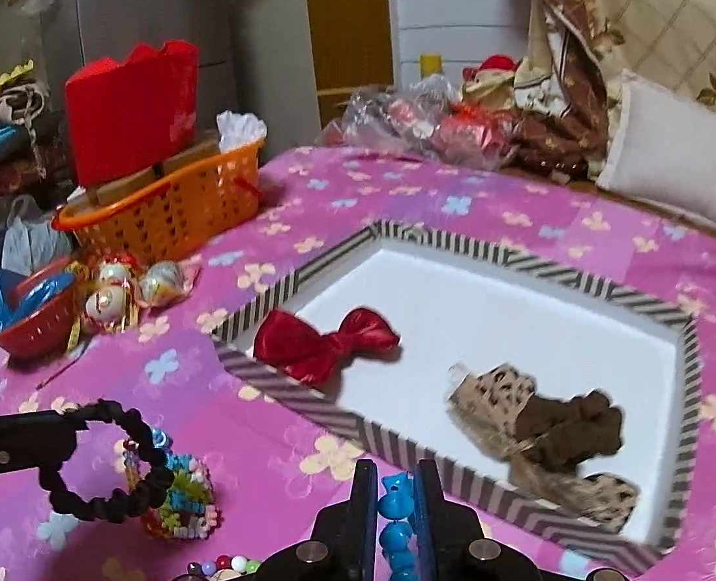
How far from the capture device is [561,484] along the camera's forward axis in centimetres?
16.1

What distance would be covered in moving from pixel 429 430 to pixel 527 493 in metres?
0.089

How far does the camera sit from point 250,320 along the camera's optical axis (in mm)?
320

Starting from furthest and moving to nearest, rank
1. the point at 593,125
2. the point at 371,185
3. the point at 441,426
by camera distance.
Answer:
the point at 593,125, the point at 371,185, the point at 441,426

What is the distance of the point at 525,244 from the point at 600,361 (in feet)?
0.679

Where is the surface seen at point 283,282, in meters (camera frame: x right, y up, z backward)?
(-0.063, 0.008, -0.343)

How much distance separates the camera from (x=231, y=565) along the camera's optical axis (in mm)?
166

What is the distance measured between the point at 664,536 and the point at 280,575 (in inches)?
7.27

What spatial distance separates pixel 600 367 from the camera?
0.260m

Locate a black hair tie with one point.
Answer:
(113,462)

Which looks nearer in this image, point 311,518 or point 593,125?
point 311,518

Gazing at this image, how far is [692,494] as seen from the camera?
0.159m

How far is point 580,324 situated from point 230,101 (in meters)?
1.366

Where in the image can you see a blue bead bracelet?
(399,543)

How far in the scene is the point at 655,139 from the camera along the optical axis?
67.2 centimetres

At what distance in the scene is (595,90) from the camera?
749 mm

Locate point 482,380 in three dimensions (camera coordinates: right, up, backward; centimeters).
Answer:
(8.1, -5.7, -24.8)

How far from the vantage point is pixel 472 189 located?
0.620m

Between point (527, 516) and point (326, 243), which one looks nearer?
point (527, 516)
